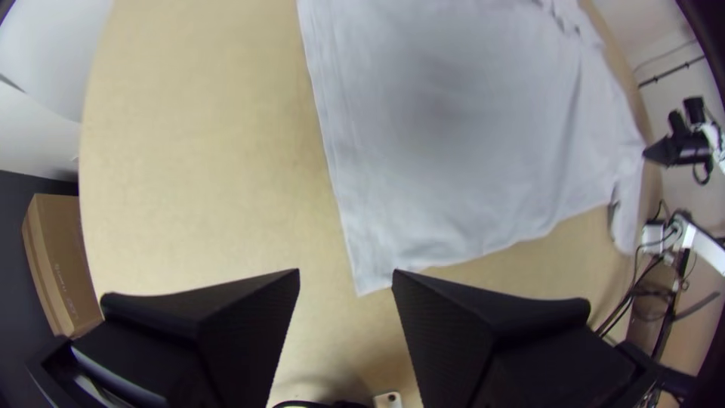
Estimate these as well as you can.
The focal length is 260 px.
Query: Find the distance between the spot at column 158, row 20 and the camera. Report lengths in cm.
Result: approx. 20.1 cm
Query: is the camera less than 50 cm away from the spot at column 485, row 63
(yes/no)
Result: yes
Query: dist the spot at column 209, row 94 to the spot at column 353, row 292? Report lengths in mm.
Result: approx. 223 mm
